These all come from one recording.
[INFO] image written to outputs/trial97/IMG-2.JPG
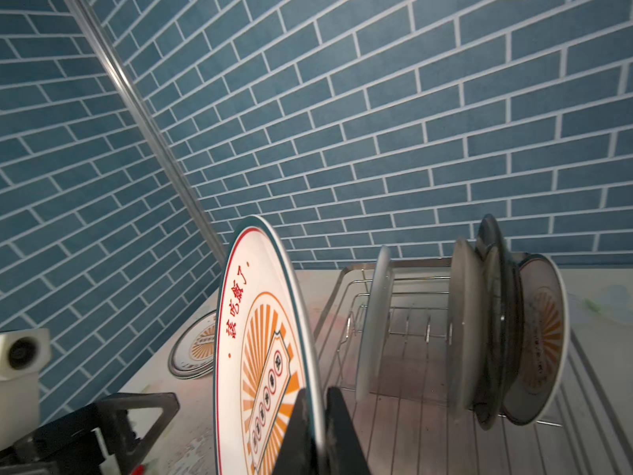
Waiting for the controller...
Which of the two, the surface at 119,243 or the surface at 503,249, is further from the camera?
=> The surface at 119,243
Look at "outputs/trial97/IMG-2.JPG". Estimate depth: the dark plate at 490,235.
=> 272 mm
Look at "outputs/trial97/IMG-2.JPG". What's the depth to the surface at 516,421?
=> 260 mm
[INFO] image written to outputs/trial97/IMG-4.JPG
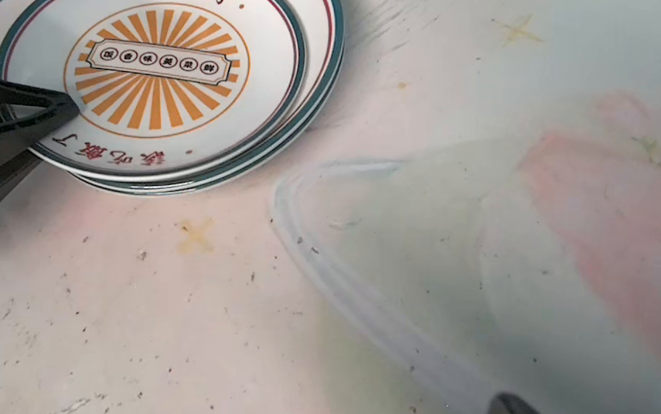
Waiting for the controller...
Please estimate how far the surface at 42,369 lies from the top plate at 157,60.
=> 181 mm
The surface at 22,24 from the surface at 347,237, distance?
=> 245 mm
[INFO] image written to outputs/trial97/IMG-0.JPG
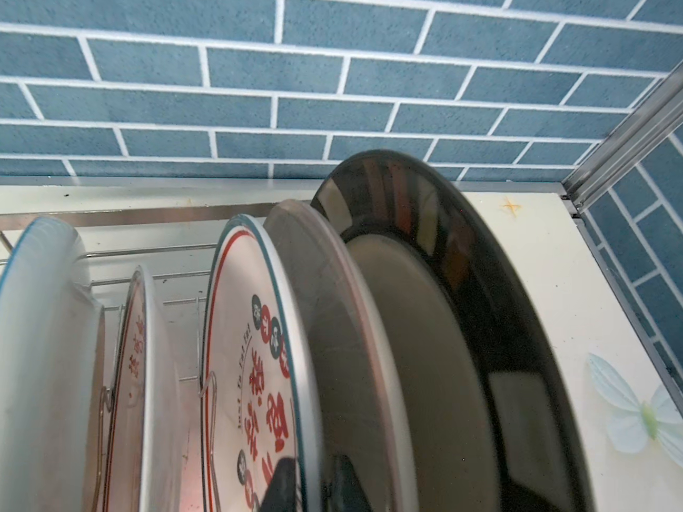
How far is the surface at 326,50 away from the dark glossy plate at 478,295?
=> 288 mm
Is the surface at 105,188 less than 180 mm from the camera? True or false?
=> False
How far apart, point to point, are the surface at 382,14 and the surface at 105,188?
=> 306 mm
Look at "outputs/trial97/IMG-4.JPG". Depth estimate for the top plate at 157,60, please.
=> 318 mm
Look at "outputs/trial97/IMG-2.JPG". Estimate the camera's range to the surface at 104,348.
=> 662 mm
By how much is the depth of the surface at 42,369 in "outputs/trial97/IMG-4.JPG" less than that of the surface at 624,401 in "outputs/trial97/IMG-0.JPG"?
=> 110 mm
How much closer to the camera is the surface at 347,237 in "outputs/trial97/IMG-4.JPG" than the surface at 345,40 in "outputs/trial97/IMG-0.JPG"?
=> 42 mm
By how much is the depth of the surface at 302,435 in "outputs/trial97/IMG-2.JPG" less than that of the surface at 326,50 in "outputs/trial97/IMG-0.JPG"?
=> 252 mm
